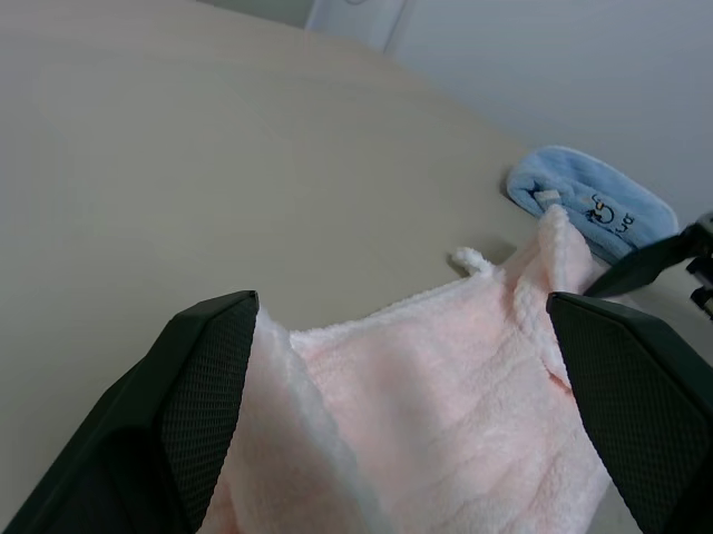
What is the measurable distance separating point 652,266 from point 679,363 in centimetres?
23.8

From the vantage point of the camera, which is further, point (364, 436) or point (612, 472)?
point (364, 436)

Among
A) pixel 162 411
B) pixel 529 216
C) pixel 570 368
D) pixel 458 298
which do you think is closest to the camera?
pixel 162 411

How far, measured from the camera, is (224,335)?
0.269 feet

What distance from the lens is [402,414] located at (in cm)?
16.0

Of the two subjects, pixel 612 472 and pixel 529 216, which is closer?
pixel 612 472

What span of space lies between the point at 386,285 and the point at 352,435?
0.10m

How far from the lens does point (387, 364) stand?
0.17 meters

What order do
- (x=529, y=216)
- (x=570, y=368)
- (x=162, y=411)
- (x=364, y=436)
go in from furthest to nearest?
(x=529, y=216), (x=364, y=436), (x=570, y=368), (x=162, y=411)

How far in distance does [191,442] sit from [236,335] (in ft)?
0.09

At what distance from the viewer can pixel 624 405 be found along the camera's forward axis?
74 millimetres

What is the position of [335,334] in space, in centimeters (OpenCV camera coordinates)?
(-0.8, 2.6, 17.7)

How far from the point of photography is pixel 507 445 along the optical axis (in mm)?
166

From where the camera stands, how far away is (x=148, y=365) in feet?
0.22

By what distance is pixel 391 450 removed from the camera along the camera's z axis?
0.483 feet

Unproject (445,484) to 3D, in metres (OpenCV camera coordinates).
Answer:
(0.029, 0.072, 0.145)

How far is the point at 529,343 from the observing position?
0.22 m

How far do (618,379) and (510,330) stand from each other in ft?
0.50

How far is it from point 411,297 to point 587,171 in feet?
0.95

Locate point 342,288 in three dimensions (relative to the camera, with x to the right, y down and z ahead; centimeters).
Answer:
(-0.7, 1.0, 21.0)

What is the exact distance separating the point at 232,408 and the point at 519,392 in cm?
14.3

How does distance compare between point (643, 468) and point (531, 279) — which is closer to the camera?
point (643, 468)

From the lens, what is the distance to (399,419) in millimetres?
158
